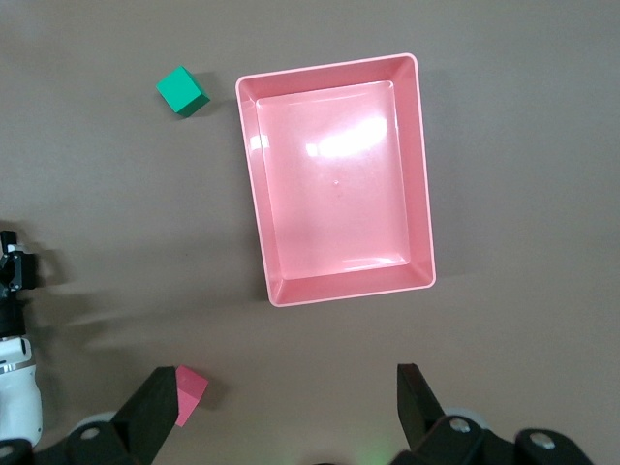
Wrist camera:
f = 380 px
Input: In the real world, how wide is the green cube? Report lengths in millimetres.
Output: 54
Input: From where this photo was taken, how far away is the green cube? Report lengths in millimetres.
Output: 538
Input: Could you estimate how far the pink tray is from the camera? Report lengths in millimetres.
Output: 594
